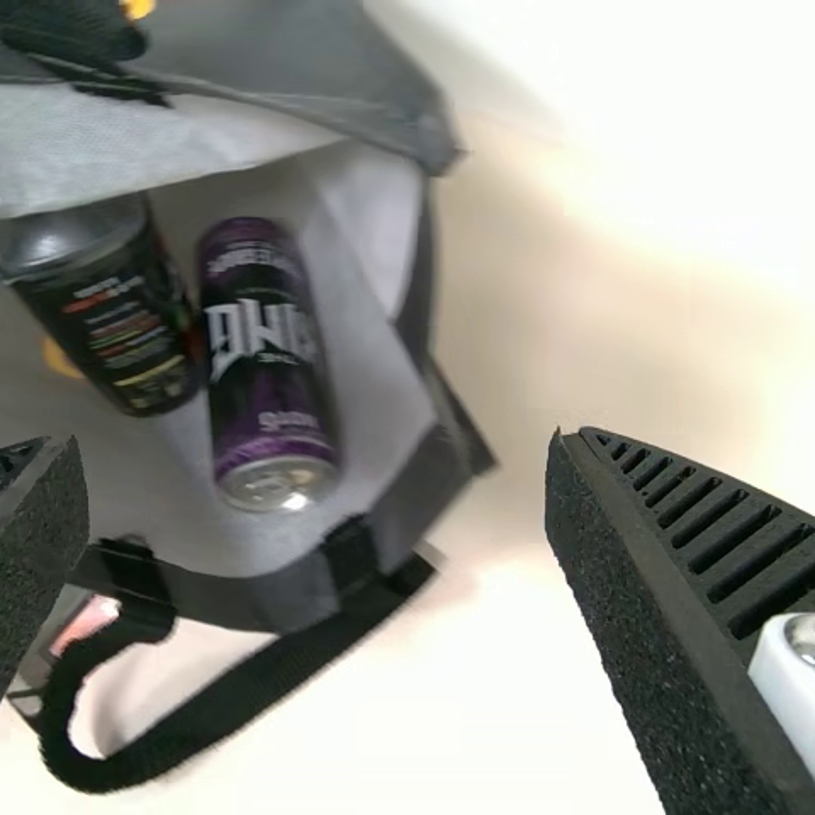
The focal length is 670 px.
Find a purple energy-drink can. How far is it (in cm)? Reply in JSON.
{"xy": [274, 457], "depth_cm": 28.1}
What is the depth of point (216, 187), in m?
0.374
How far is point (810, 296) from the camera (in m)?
0.347
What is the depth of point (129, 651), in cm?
31.3
